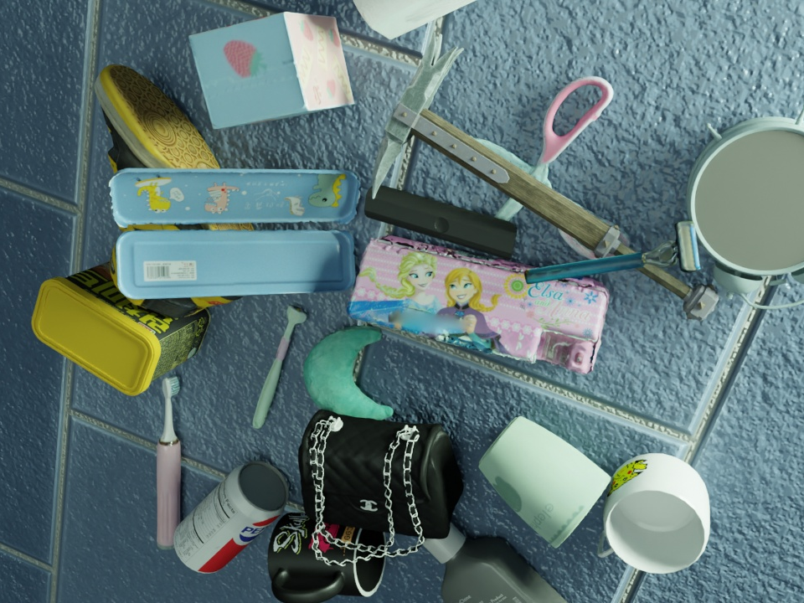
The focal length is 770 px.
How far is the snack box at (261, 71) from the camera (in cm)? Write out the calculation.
Edges: (199, 82), (343, 53)
Physical span parallel to the image plane: about 12.5 cm
Span in the image = sqrt((343 - 199)^2 + (82 - 53)^2) = 147 px
Depth = focal length * physical span / span in the image = 770 * 12.5 / 147 = 65.5 cm
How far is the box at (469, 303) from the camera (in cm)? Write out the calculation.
Edges: (357, 276), (601, 329)
Physical span parallel to the image plane: about 22.4 cm
Span in the image = sqrt((601 - 357)^2 + (329 - 276)^2) = 250 px
Depth = focal length * physical span / span in the image = 770 * 22.4 / 250 = 69.0 cm
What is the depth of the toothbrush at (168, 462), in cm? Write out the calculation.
Edges: (168, 377), (168, 549)
Physical span parallel to the image plane: about 19.5 cm
Span in the image = 549 - 377 = 172 px
Depth = focal length * physical span / span in the image = 770 * 19.5 / 172 = 87.3 cm
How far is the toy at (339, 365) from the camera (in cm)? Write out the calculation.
Edges: (353, 326), (353, 417)
Physical span parallel to the image plane: about 9.1 cm
Span in the image = 417 - 326 = 91 px
Depth = focal length * physical span / span in the image = 770 * 9.1 / 91 = 77.0 cm
